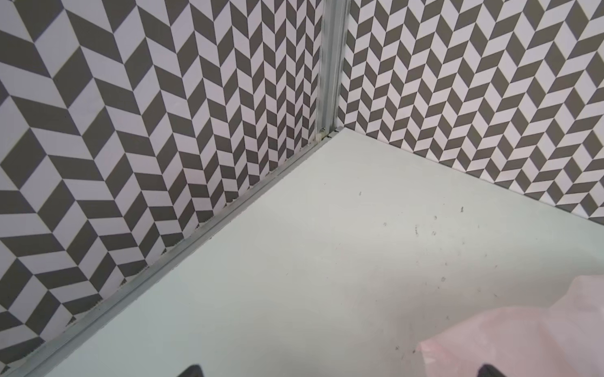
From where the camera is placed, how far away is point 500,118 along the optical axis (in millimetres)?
398

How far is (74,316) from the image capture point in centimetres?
28.2

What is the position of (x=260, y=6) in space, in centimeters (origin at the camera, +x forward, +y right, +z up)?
(35.9, -4.5, 20.1)

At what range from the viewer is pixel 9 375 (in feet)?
0.762

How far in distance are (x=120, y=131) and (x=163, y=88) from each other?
55 mm

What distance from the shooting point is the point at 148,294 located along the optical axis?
257mm

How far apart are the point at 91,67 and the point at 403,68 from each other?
1.313 feet

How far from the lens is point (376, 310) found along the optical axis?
0.244 metres

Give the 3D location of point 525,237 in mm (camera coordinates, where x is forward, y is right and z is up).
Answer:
(329, 300, -60)

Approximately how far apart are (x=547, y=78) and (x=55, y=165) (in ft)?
1.790

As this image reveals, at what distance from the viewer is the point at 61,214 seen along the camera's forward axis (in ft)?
0.812

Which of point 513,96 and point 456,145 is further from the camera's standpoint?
point 456,145

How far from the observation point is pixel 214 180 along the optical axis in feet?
1.261

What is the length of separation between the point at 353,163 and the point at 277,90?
0.156m

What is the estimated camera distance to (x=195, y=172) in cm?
35.3

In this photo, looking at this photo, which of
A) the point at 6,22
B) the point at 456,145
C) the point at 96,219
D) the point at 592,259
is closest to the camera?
the point at 6,22

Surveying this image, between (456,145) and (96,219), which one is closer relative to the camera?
(96,219)
